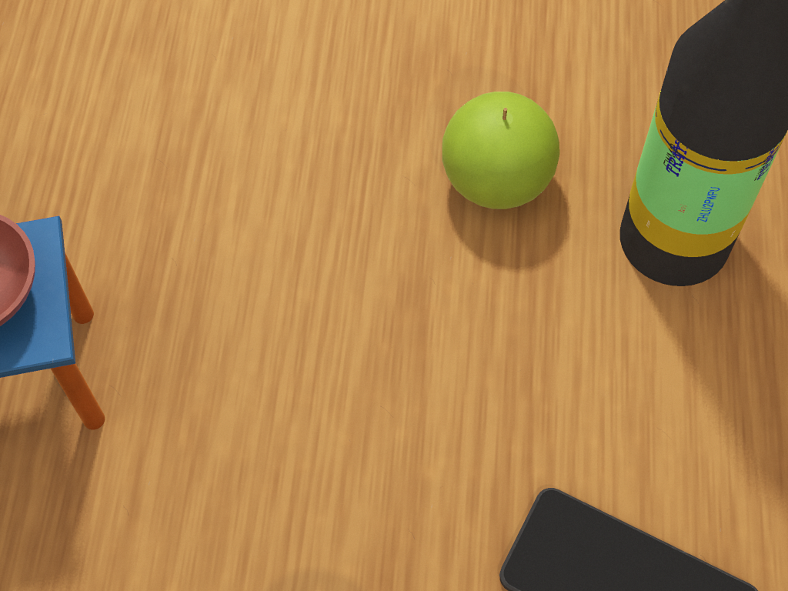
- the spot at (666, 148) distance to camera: 72.9 cm
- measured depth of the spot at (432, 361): 81.5 cm
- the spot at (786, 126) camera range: 69.9 cm
